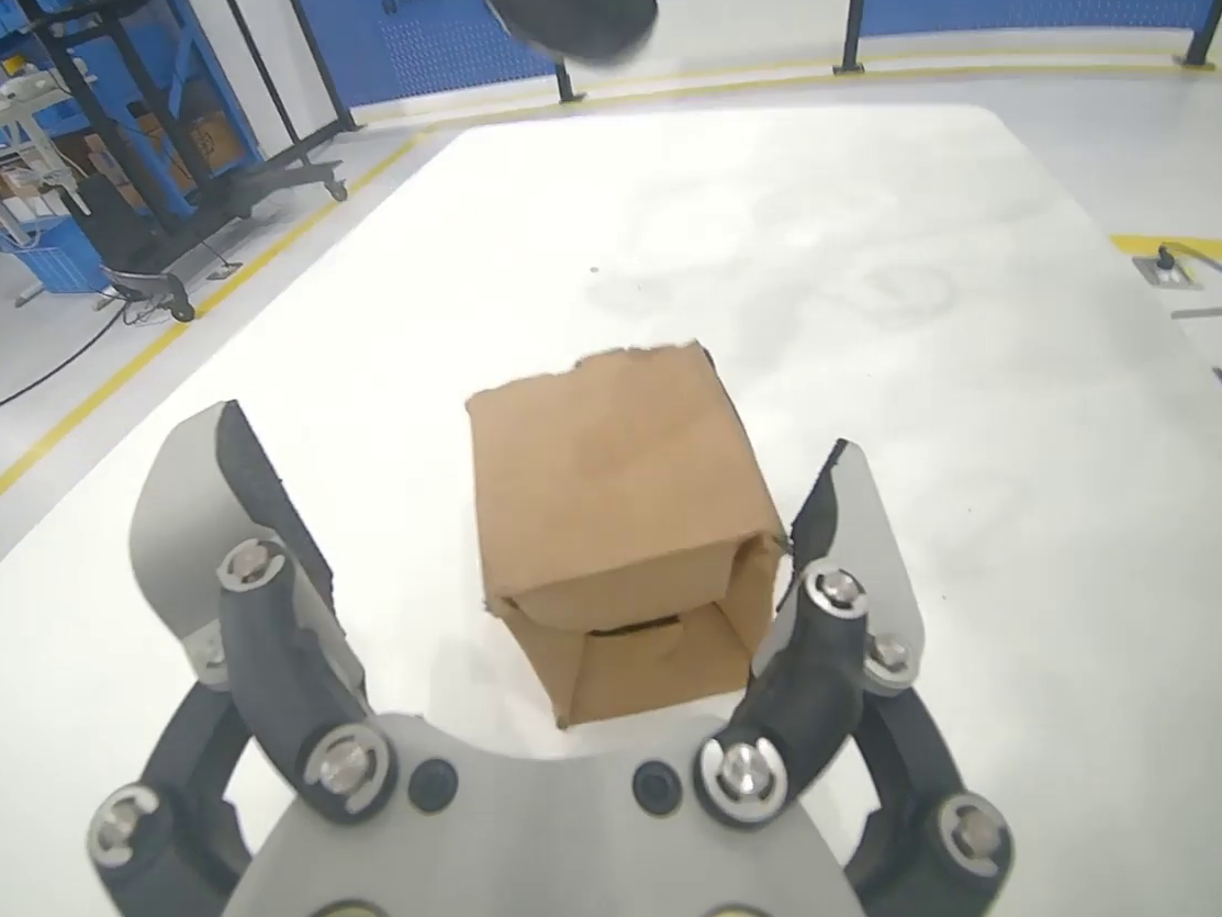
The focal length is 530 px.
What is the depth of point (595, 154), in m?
0.548
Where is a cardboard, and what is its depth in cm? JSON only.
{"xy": [632, 534], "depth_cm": 12.0}
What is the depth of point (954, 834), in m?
0.061
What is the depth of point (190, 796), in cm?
6.9
